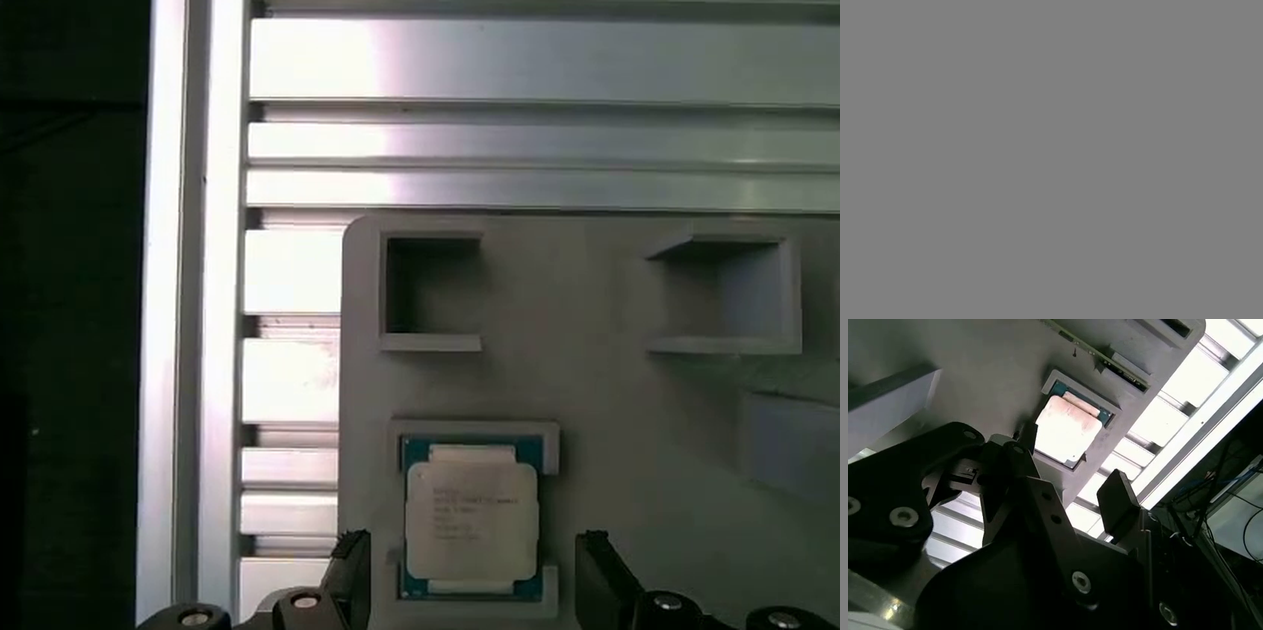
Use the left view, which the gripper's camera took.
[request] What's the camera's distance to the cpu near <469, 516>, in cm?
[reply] 19.4 cm
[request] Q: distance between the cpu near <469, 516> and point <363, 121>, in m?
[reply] 0.146 m
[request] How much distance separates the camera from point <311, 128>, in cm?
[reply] 22.5 cm
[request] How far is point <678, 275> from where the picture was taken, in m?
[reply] 0.210 m
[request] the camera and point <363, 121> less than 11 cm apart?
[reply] no
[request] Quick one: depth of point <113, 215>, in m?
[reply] 1.067 m
